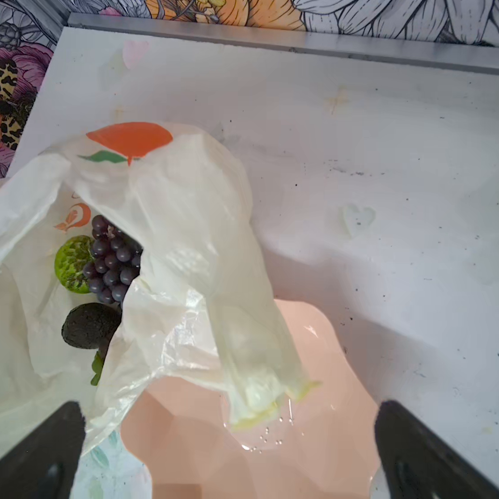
Pretend the robot grabs the lime-green fruit near (72, 255) and brings it to the translucent pale-yellow plastic bag near (200, 307). Does the gripper carry it left or right in the frame?
Answer: right
Is the lime-green fruit near (72, 255) farther from the camera than the translucent pale-yellow plastic bag near (200, 307)? Answer farther if so, closer if not.
Answer: farther
